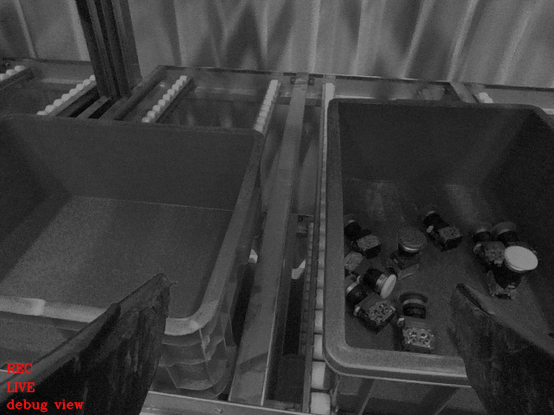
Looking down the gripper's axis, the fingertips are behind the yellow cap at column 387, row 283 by 0.29m.
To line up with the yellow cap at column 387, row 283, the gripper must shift right.
